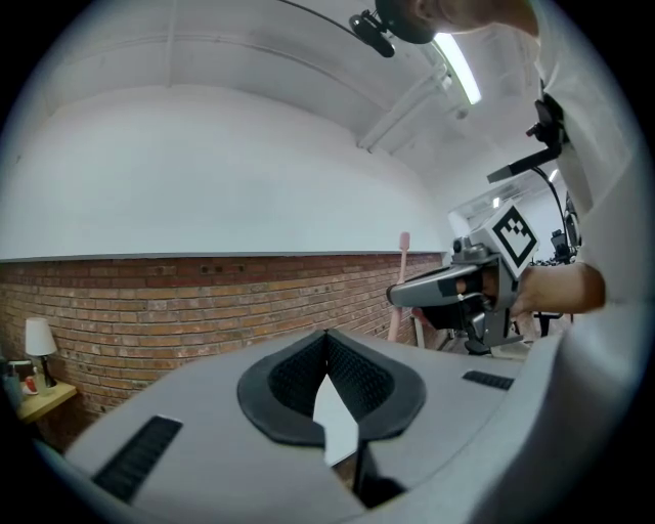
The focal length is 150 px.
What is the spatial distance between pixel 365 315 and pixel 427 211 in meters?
2.219

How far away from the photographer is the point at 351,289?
1.142 m

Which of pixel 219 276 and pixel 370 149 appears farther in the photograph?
pixel 370 149

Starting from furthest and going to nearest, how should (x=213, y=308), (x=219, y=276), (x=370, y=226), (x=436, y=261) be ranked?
(x=436, y=261)
(x=370, y=226)
(x=219, y=276)
(x=213, y=308)

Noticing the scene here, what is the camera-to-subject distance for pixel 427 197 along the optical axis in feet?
8.585

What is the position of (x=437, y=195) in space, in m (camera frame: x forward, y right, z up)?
(2.623, 2.254, 1.305)

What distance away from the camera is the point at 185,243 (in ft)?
1.777

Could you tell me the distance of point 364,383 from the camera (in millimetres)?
68

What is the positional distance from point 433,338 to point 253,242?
219.3 cm

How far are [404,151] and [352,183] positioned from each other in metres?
1.784

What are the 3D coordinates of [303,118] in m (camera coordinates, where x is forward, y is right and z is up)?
(1.250, -0.238, 1.460)

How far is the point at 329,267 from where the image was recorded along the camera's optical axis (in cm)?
108.6

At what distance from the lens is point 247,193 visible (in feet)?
2.485

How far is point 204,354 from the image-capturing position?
0.561 metres

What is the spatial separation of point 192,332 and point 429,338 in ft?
7.116

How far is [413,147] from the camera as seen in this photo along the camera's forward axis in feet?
6.827

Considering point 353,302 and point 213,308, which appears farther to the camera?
point 353,302

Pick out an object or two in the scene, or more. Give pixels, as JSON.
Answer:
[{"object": "toothbrush", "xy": [403, 265]}]
